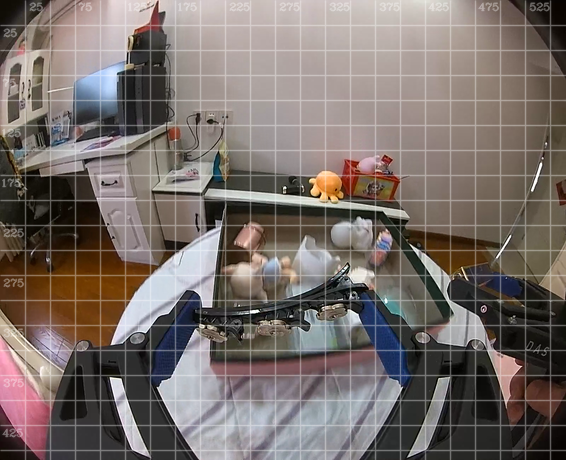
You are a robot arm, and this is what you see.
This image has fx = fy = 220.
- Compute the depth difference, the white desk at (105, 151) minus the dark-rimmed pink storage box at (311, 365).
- 527mm
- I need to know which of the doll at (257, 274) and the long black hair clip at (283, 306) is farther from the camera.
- the doll
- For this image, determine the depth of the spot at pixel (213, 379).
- 176mm
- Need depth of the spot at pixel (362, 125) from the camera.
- 1178mm
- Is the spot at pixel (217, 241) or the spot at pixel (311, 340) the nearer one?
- the spot at pixel (311, 340)
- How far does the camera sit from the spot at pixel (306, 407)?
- 162mm
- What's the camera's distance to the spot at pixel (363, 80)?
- 996mm
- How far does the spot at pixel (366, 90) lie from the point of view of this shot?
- 1033mm
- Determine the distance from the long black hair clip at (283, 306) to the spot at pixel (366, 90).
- 1403mm
